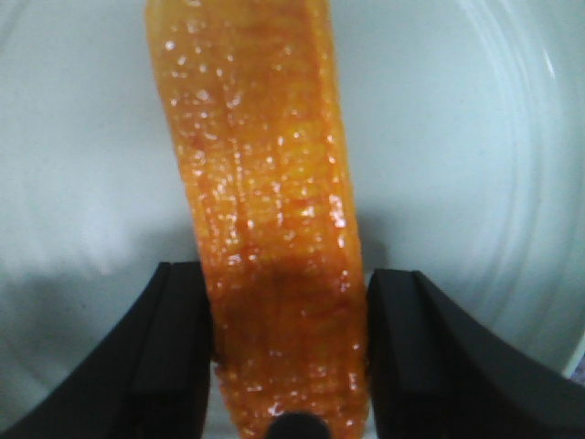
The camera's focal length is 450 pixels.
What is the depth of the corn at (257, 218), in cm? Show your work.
Actual size ≈ 3.5 cm
Opposite edges: (195, 227), (353, 206)
Size in pixels = sqrt((353 - 195)^2 + (227 - 206)^2) = 159 px
Depth = focal length * actual size / size in pixels = 450 * 3.5 / 159 = 9.9 cm
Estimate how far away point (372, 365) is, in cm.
10.1
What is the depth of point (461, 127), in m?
0.14
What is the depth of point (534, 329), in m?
0.14
